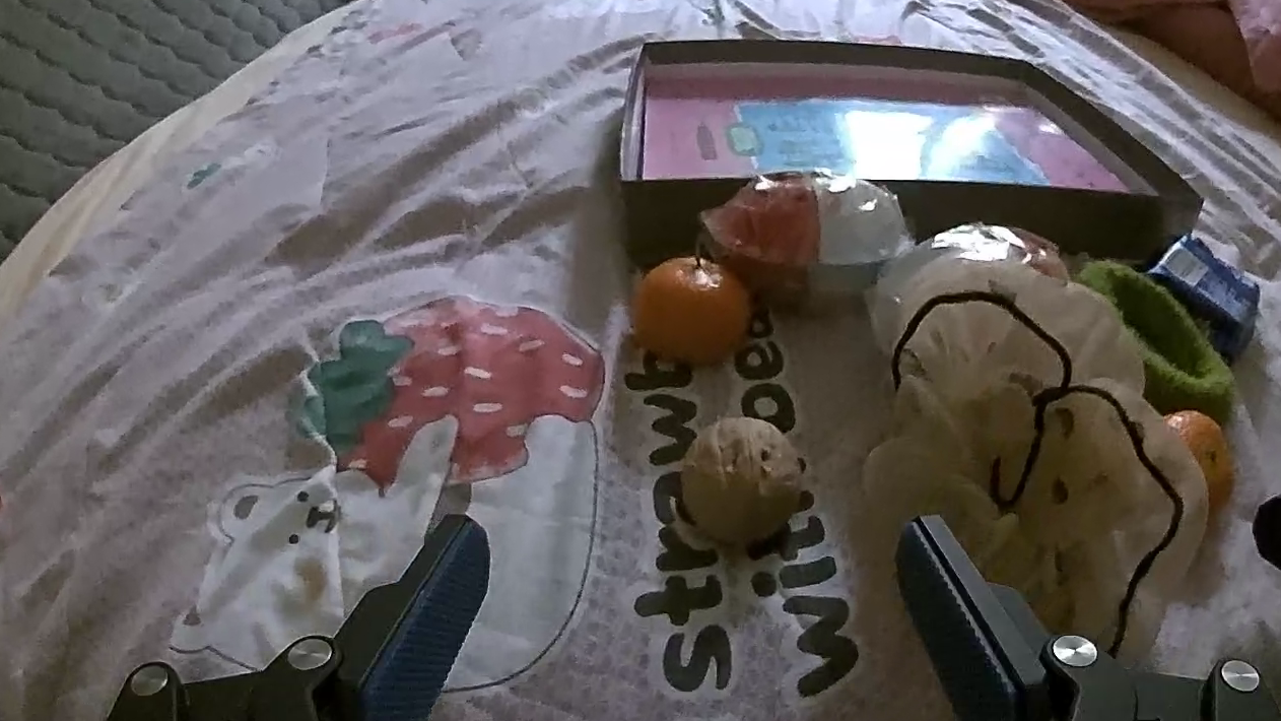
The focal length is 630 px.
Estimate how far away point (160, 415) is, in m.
0.174
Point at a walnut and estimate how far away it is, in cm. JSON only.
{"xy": [740, 480], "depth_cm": 15.7}
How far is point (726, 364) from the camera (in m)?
0.210
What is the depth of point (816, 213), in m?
0.202
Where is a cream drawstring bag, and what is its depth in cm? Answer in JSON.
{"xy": [1024, 433], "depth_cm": 14.2}
